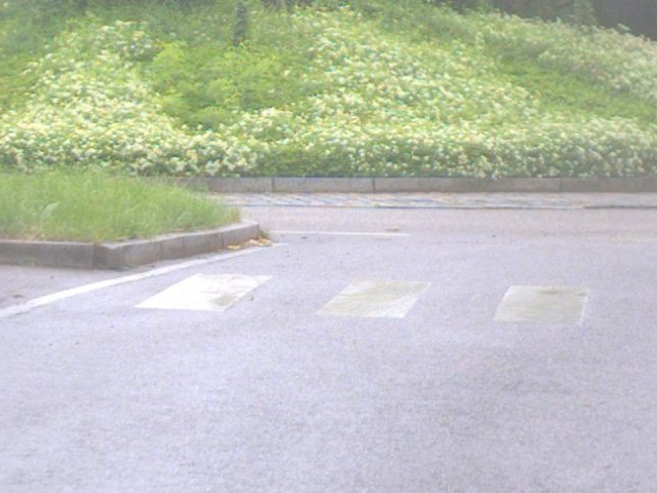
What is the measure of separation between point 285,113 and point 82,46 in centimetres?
367

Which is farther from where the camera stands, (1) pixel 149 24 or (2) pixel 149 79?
(1) pixel 149 24

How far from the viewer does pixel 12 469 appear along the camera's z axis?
1314 cm

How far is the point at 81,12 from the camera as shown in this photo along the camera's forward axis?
4101 centimetres

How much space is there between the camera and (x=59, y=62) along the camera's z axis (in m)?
39.5

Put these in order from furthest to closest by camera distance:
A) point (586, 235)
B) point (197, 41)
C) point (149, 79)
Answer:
point (197, 41), point (149, 79), point (586, 235)

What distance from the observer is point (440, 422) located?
1521 centimetres

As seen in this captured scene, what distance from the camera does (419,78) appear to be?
126 ft

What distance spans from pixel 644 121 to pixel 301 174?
17.7ft

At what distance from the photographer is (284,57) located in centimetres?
3914

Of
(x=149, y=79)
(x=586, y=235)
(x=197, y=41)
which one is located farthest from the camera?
(x=197, y=41)

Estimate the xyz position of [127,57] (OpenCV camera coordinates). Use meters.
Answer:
(-2.20, -2.06, 38.47)

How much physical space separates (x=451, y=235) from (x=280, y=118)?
7963mm

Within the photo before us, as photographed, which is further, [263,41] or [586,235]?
[263,41]

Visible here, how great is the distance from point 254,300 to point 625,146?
50.2 ft

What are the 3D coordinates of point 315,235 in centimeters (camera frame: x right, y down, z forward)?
(-11, -9, 2899)

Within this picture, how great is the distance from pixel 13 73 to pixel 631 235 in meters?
11.0

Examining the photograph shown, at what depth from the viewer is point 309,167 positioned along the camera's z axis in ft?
115

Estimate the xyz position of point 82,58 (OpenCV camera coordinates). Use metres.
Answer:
(-2.76, -2.10, 39.43)

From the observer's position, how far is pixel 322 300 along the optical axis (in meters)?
21.7

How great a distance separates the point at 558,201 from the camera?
3512 cm

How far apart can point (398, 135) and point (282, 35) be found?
3710 millimetres
